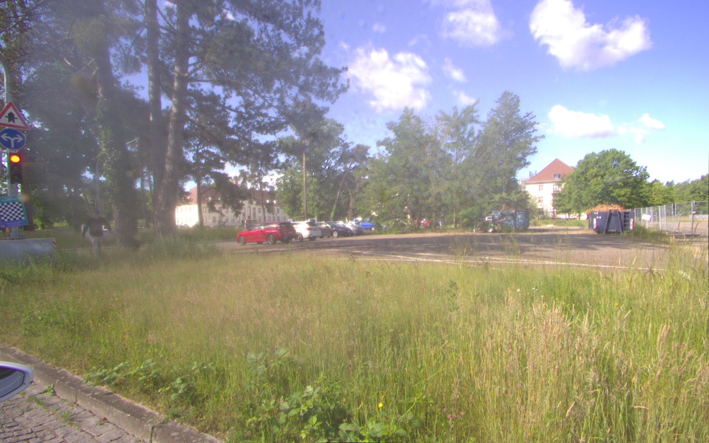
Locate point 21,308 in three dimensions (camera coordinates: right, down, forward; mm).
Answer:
(-5252, 1217, 5714)

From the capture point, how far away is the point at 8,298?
250 inches

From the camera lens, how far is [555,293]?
14.2 ft

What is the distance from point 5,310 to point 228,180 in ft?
140

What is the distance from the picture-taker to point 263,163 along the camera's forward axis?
746 inches

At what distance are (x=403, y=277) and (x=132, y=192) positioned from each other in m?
11.9

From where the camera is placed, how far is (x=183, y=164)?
46.3 ft

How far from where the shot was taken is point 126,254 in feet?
35.0

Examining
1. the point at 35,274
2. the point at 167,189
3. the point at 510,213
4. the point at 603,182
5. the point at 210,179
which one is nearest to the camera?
the point at 35,274

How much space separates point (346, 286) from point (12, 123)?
11433 millimetres

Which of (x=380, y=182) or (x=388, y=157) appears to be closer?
(x=380, y=182)

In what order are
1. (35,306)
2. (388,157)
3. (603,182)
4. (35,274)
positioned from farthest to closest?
(603,182) > (388,157) > (35,274) > (35,306)

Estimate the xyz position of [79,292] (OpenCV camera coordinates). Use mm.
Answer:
(-4477, 1001, 5891)

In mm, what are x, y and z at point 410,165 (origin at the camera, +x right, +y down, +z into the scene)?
(5065, -5527, 32970)

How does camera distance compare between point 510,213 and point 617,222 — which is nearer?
point 617,222

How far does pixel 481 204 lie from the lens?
2865 centimetres

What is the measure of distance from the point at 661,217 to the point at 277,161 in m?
31.8

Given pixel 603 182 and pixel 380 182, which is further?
pixel 603 182

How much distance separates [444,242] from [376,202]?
1318 cm

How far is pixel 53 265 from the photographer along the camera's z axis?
9.43 meters

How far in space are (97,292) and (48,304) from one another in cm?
139

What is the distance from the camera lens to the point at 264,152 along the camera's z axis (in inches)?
699

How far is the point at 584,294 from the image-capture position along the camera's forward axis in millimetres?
4805
